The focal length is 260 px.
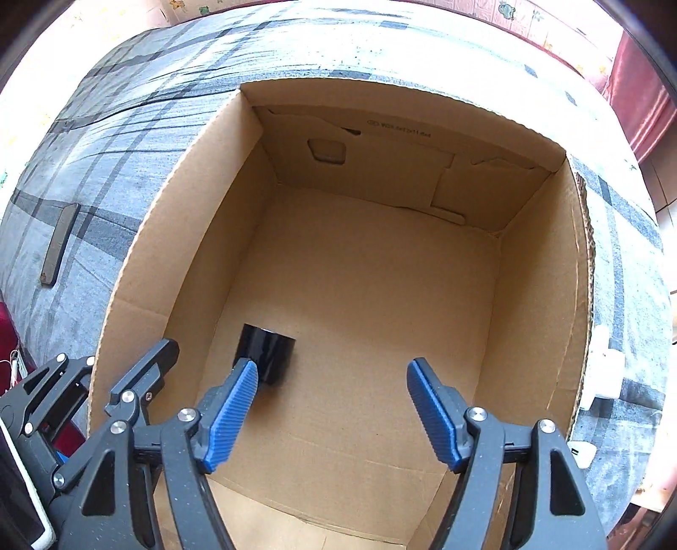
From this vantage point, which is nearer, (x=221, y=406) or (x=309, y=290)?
(x=221, y=406)

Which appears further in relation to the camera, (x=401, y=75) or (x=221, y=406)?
(x=401, y=75)

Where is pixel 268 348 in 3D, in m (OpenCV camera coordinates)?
(-0.043, 0.037, 0.168)

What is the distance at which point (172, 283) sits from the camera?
12.6 cm

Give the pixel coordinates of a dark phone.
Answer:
(59, 245)

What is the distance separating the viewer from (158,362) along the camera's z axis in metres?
0.118

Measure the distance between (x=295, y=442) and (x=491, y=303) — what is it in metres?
0.189

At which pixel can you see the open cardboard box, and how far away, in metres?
(169, 203), 0.111 metres

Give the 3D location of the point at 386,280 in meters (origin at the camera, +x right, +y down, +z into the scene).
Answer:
(0.040, -0.010, 0.196)

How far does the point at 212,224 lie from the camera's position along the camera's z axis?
0.500 feet

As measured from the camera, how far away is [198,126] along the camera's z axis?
26.9cm

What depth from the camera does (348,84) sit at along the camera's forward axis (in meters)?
0.115

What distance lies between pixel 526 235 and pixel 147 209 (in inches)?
14.77

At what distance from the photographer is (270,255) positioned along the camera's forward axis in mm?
208

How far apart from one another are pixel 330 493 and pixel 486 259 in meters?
0.229

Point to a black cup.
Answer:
(268,353)

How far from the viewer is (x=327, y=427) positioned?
173mm

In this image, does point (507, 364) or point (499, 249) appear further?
point (499, 249)

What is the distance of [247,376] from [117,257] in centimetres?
26.1

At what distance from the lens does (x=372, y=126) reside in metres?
0.141
